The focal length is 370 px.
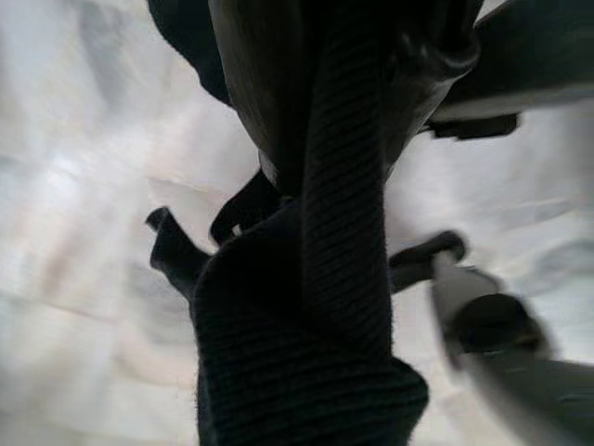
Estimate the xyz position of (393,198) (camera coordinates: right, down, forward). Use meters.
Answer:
(0.178, -0.055, 0.675)

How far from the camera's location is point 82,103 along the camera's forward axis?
67.7cm

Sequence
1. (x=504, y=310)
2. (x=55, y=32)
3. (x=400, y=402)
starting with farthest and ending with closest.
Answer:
(x=55, y=32) > (x=504, y=310) > (x=400, y=402)

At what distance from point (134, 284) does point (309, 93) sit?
0.77 meters

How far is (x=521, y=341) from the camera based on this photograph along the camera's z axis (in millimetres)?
330

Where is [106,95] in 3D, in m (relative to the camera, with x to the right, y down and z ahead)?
(-0.349, -0.245, 0.674)

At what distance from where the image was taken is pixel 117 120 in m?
0.68

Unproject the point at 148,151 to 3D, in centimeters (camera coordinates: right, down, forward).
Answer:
(-27.8, -14.4, 69.1)

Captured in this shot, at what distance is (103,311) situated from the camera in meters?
0.76

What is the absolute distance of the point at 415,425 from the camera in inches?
2.73

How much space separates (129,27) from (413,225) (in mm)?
622

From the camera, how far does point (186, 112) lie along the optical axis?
67.7 centimetres

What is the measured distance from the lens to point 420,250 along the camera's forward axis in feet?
2.19

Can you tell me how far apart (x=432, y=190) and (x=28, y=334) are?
2.931 ft

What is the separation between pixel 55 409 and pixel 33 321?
22.3 cm

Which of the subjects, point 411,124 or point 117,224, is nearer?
point 411,124

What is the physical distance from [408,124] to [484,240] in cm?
70.0

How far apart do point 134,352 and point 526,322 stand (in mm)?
734

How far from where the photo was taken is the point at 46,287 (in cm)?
75.7

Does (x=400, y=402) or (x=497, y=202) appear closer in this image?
(x=400, y=402)

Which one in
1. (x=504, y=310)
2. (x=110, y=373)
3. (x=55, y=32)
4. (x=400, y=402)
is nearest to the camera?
(x=400, y=402)

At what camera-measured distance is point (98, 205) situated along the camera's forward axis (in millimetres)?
710

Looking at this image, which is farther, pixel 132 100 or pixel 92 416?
pixel 92 416
